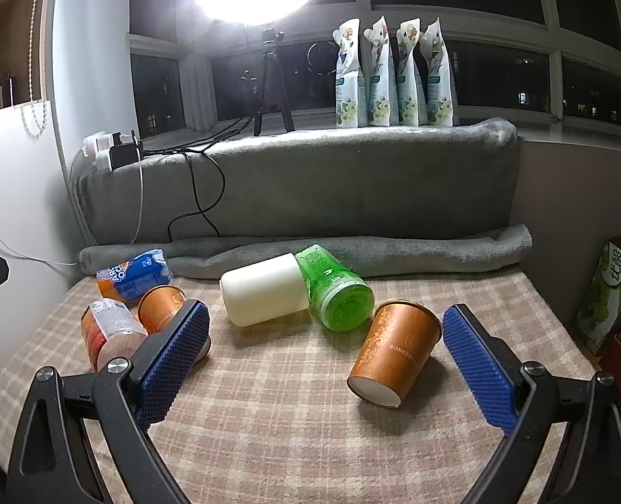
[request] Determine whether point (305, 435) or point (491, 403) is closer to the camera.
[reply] point (491, 403)
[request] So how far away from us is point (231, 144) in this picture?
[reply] 0.422m
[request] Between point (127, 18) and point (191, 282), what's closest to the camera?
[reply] point (191, 282)
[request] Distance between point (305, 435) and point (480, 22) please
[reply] 1.355m
